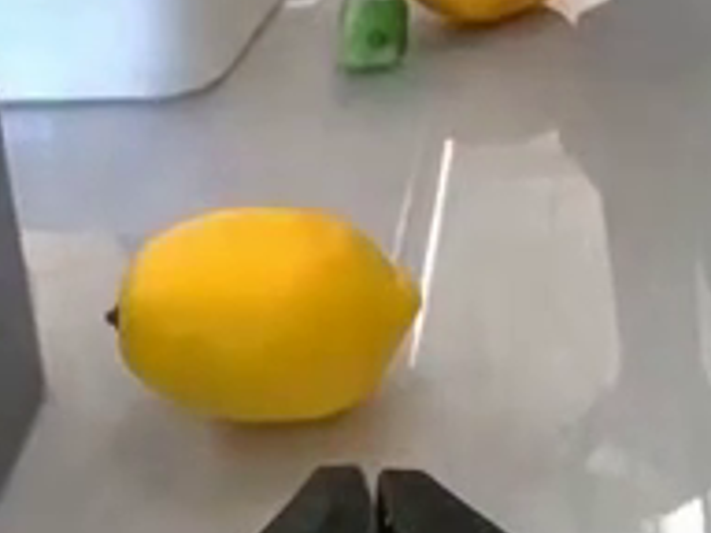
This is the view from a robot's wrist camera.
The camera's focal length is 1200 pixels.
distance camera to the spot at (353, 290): 27.2cm.
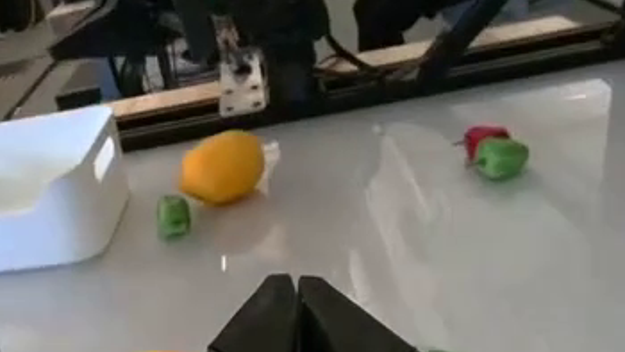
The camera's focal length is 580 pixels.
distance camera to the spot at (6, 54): 433.7cm.
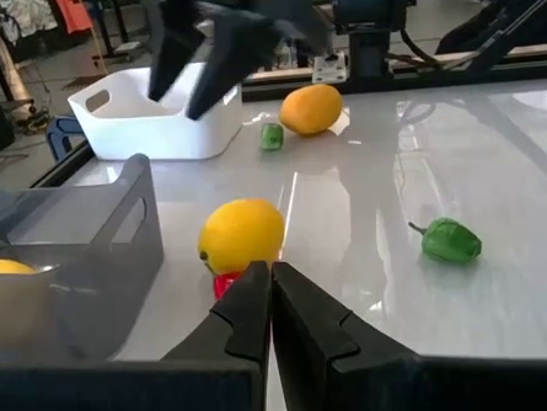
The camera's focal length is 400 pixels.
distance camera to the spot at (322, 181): 39.2cm.
